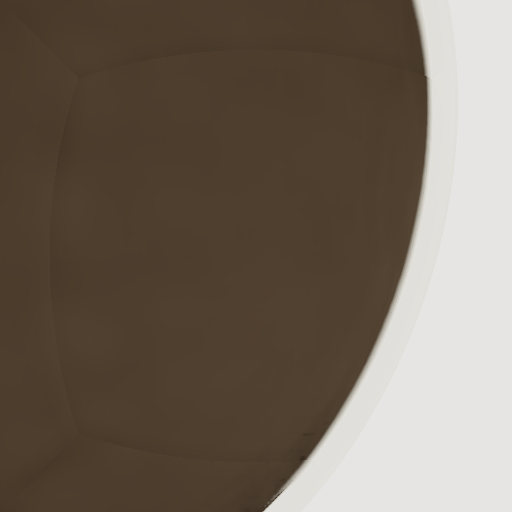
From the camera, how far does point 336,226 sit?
249 millimetres

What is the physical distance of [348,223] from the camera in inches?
10.71

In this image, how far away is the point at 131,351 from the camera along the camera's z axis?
0.372 feet

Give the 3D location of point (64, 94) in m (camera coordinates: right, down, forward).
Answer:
(-0.066, -0.056, 0.061)

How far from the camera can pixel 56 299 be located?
0.08 m

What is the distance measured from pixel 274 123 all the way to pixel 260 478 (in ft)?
1.74

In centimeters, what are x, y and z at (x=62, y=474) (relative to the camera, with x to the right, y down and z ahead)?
(-11.5, 13.0, 8.6)

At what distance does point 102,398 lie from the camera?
0.10 meters

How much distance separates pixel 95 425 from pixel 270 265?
151mm

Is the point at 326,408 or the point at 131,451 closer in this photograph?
the point at 131,451

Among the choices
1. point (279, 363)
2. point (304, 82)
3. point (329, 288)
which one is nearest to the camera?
point (304, 82)

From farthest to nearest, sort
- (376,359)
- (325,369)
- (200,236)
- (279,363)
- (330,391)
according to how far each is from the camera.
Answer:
(330,391), (325,369), (279,363), (200,236), (376,359)

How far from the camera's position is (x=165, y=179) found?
10.5cm

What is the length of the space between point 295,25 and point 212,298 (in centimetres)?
18.9

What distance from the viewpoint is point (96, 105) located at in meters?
0.07

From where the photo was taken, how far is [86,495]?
0.325 ft

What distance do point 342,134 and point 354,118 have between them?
0.03 metres

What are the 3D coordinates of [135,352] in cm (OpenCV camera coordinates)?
(-6.0, 4.8, 11.5)

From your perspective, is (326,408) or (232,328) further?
(326,408)

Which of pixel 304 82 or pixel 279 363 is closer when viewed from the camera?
pixel 304 82

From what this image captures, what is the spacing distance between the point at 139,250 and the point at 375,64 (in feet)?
1.09

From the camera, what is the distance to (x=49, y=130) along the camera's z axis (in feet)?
0.20

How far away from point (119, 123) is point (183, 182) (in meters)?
0.04
